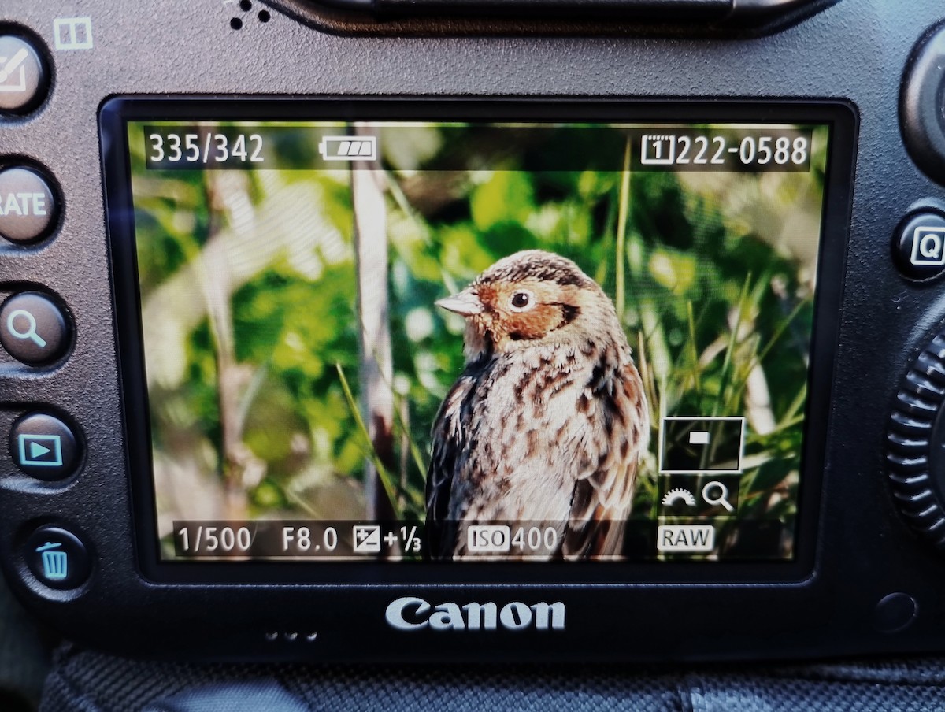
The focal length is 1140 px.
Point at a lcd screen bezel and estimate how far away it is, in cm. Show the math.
Location: (473, 113)
Edge pixels: (116, 329), (836, 324)
Span in pixels = √((836 − 116)² + (329 − 324)²) = 720 px
Actual span ≈ 6.6 cm
Depth = focal length × actual span ÷ span in pixels = 1140 × 6.6 ÷ 720 = 10.4 cm
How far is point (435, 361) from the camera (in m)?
0.11
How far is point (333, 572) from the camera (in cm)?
10.9
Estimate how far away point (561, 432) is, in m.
0.11
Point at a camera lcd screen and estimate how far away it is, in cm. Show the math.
Location: (476, 338)
Edge pixels: (124, 331), (809, 338)
Span in pixels = √((809 − 124)² + (338 − 331)²) = 685 px
Actual span ≈ 6.3 cm
Depth = focal length × actual span ÷ span in pixels = 1140 × 6.3 ÷ 685 = 10.5 cm
